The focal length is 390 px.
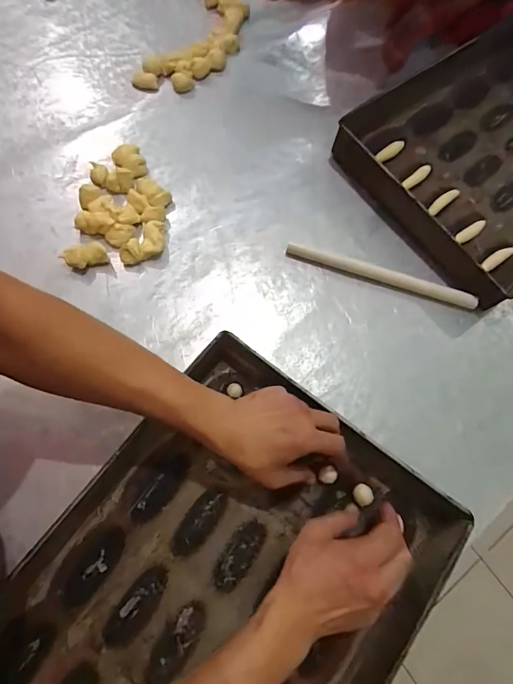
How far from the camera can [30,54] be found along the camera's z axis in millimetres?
700

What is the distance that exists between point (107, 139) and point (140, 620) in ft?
2.248

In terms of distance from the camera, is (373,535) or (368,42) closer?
(373,535)

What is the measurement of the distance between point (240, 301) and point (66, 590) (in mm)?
406

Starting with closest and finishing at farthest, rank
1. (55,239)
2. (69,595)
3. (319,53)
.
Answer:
(69,595) → (55,239) → (319,53)

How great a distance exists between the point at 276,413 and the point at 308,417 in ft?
0.120

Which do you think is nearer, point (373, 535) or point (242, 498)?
point (373, 535)

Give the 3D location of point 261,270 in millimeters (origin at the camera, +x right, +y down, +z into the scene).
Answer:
(8, -106, 575)

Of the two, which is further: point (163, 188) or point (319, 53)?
point (319, 53)

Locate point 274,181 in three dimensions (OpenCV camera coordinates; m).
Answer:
(0.029, -0.259, 0.629)

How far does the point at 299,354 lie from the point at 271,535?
232 millimetres

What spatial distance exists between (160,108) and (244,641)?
2.466 ft

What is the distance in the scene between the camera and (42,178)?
615 mm

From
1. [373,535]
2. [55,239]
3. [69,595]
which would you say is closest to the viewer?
[373,535]

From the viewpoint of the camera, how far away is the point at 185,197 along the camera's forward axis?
61.1 cm

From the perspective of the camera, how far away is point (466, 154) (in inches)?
26.24

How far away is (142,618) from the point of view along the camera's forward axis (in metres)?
0.437

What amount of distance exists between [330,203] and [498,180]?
1.010 ft

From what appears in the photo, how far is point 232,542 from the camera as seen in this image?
0.465 metres

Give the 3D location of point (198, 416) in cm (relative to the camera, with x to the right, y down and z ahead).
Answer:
(-5.8, 7.4, 38.6)

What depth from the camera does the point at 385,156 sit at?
0.647 m

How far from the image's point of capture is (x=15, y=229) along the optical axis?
23.14 inches

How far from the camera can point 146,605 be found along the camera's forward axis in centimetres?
44.1
